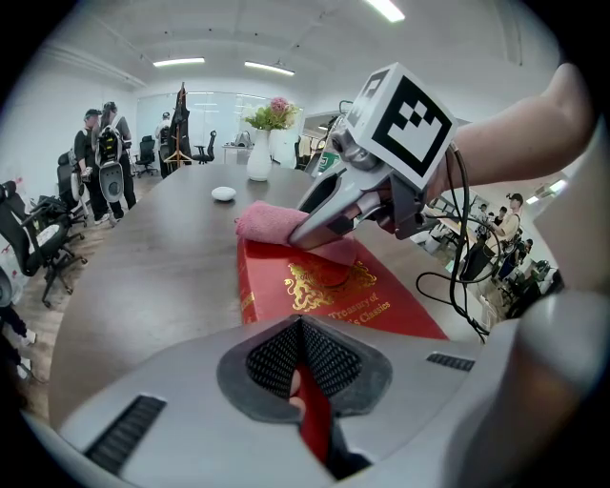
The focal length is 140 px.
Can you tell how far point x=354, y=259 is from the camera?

I'd estimate 6.7 in.

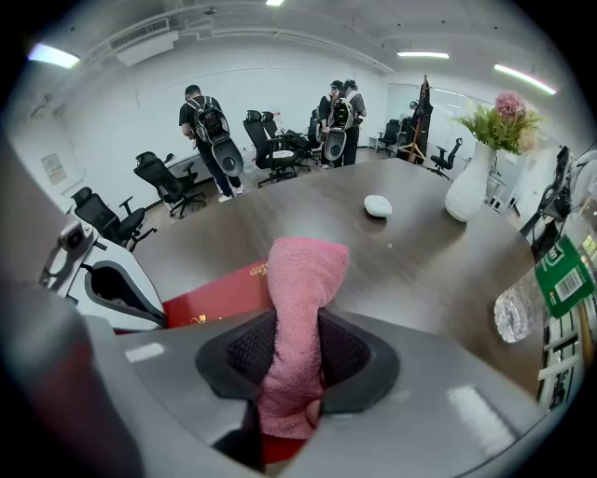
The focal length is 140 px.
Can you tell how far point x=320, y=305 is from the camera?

I'd estimate 3.8 in.

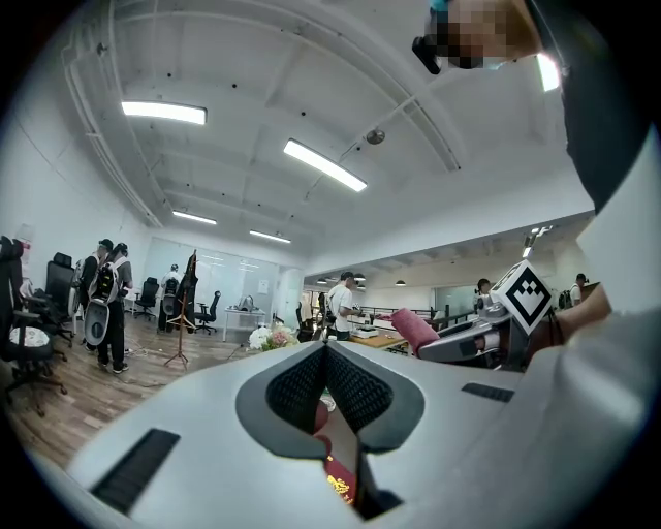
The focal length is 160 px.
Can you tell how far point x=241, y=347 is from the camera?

I'd estimate 113.4 in.

